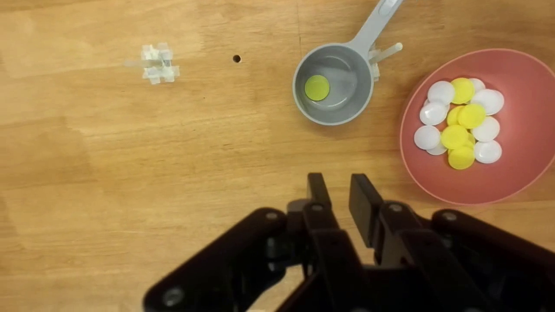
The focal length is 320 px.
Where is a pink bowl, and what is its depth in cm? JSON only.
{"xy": [511, 72], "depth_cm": 34.8}
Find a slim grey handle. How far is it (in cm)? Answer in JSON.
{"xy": [361, 43], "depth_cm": 35.3}
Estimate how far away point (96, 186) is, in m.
0.448
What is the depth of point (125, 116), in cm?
41.8
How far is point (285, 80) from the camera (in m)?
0.396
